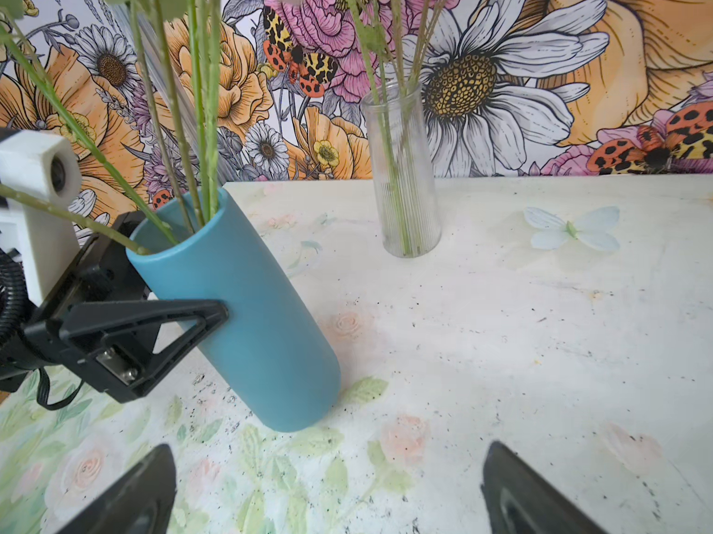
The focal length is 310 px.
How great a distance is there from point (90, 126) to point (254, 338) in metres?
0.656

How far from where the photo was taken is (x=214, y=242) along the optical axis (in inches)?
6.81

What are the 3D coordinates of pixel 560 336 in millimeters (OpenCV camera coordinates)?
(206, 67, 335)

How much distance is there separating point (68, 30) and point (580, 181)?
89.1 cm

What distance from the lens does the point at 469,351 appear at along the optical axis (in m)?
0.345

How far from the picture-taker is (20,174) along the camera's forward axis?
0.140m

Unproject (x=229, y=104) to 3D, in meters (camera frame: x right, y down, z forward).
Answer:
(-0.295, -0.346, 0.701)

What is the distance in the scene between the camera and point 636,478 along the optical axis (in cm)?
24.9

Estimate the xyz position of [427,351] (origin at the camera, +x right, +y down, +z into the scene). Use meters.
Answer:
(0.078, 0.090, 0.356)

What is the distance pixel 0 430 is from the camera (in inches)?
16.56

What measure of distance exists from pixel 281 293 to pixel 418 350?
0.643ft

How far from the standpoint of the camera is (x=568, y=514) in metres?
0.068

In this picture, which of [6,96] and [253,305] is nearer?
[253,305]

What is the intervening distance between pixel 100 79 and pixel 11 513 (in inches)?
26.84

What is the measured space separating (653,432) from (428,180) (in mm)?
306

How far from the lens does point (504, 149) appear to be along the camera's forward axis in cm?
54.2

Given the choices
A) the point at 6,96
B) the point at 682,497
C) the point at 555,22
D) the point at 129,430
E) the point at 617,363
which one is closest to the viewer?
the point at 682,497

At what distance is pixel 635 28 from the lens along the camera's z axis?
39.8 cm

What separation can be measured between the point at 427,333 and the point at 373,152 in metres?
0.219

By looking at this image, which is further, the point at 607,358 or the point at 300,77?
the point at 300,77

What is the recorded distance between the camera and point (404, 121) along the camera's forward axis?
0.362 m

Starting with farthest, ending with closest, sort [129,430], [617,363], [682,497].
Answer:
[129,430]
[617,363]
[682,497]

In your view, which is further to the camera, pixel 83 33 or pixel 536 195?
pixel 83 33
